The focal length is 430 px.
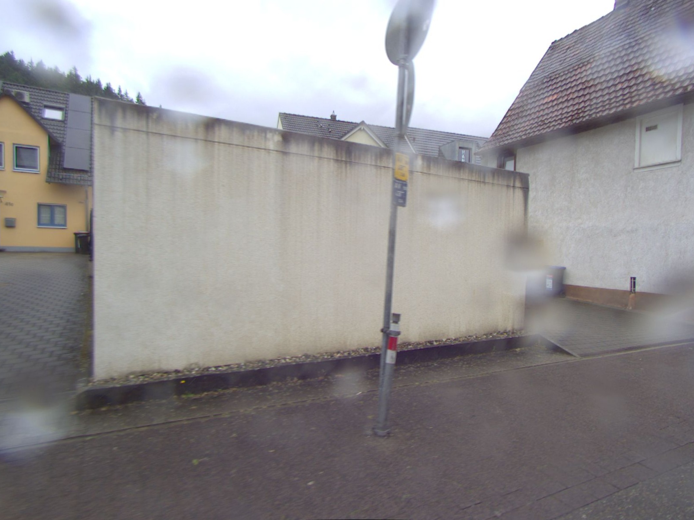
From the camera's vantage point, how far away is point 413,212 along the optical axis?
5.72 meters

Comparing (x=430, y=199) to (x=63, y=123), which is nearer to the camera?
(x=63, y=123)

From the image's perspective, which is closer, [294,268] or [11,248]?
[294,268]

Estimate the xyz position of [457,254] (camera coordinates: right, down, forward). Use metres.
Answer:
(1.61, -0.07, 6.14)

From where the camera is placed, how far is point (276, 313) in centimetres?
475

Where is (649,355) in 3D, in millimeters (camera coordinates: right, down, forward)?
(4451, 1360, 6109)

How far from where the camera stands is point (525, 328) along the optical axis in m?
6.82

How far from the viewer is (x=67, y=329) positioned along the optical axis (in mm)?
6316

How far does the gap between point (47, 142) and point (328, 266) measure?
24.1 meters

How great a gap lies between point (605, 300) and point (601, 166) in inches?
142

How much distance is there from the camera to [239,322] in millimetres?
4521

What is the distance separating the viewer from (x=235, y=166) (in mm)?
4474

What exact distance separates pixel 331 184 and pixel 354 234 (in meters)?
0.64

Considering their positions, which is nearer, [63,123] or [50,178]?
[63,123]

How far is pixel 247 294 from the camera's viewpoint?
180 inches

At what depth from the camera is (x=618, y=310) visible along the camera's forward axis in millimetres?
11000

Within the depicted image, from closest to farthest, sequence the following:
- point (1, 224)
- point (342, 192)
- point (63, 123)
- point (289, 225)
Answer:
point (63, 123) → point (289, 225) → point (342, 192) → point (1, 224)

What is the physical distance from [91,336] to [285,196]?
300 cm

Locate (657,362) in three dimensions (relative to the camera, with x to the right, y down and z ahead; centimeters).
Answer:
(430, 137, 574)

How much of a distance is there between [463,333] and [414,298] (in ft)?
3.47

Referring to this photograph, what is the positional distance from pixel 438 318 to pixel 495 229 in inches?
67.3

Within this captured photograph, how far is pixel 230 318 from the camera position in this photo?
177 inches

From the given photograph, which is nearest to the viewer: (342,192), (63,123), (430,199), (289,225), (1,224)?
(63,123)
